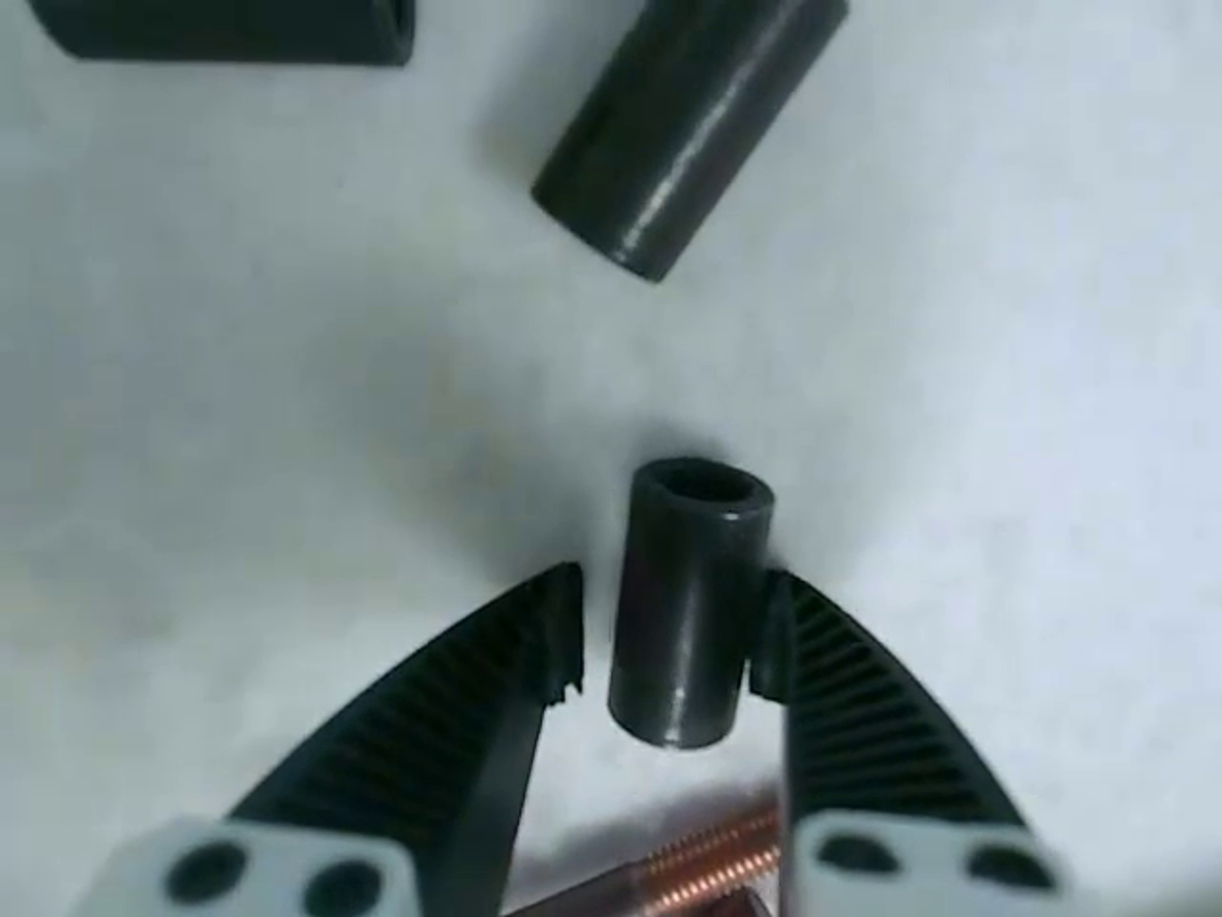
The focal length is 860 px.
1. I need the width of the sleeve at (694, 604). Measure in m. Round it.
About 0.02 m.
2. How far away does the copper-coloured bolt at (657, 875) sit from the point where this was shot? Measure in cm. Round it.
About 14 cm.
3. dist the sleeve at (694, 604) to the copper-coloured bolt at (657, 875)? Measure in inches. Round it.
About 2 in.
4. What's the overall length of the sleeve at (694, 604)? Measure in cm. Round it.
About 4 cm.
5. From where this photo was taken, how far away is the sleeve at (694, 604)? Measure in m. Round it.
About 0.11 m.
